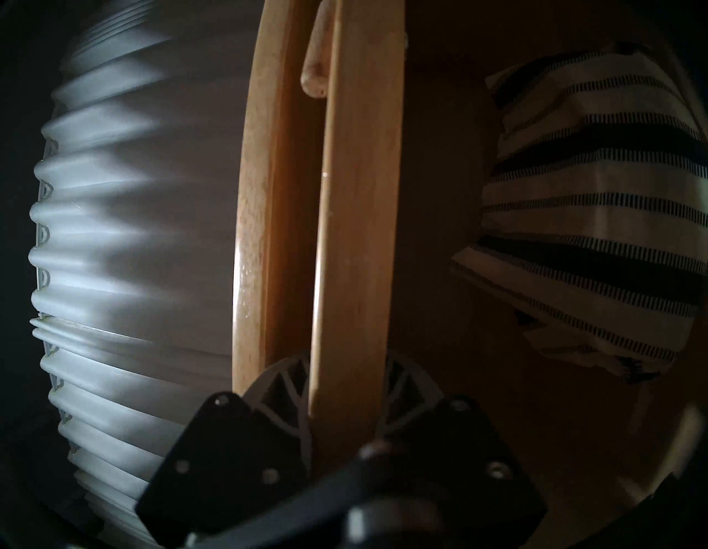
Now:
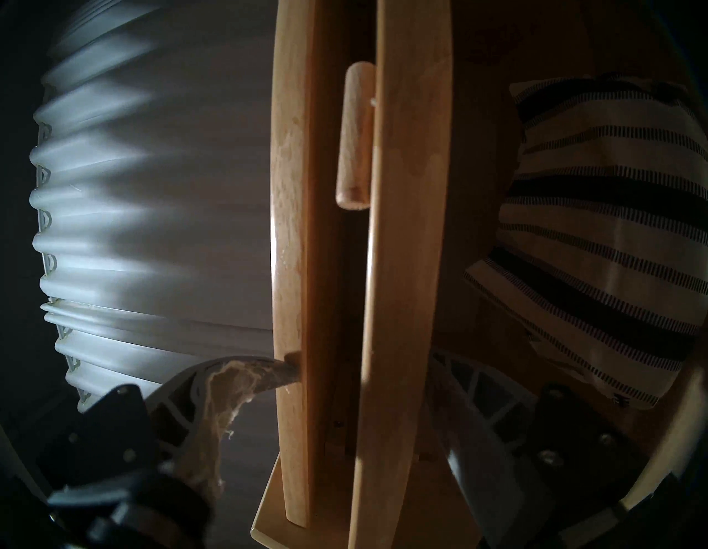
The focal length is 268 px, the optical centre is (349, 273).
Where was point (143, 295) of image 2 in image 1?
[131, 318]
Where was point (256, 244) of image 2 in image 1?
hidden
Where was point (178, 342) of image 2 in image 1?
[163, 369]
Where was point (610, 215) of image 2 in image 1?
[587, 163]
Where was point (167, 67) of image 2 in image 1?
[175, 97]
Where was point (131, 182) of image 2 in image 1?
[130, 204]
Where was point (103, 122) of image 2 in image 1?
[109, 144]
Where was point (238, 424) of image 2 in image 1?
hidden
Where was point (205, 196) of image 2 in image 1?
[203, 222]
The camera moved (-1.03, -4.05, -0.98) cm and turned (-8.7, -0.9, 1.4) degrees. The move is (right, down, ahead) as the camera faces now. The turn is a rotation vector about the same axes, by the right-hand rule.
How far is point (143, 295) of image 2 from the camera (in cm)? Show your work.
In image 1: (131, 318)
Lens distortion: too large to triangulate
Estimated depth ≈ 104.1 cm
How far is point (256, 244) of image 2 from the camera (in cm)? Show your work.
In image 1: hidden, so can't triangulate
Estimated depth ≈ 95.3 cm
